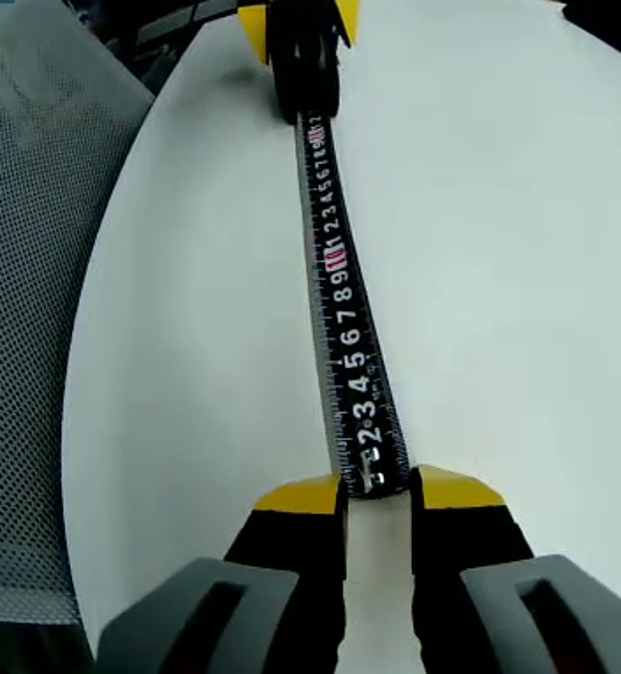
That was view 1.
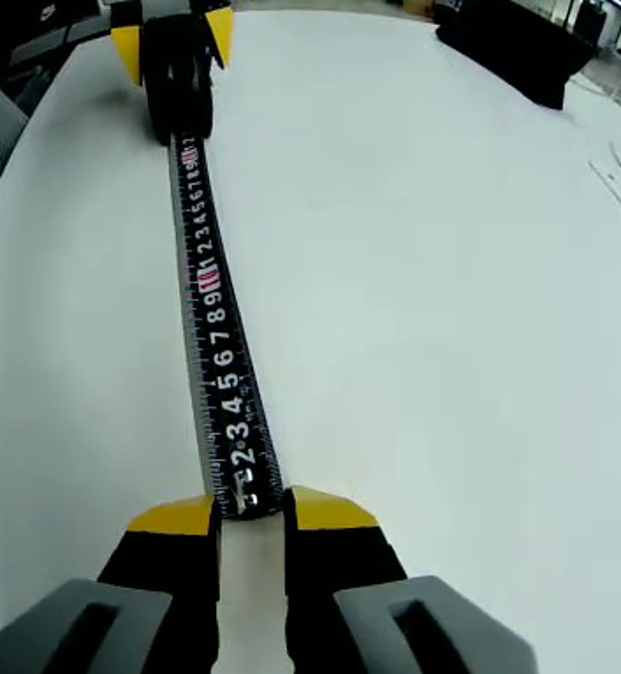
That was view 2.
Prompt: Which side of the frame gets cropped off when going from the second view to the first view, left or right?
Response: right

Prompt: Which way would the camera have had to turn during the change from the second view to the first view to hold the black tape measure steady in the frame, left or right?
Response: right

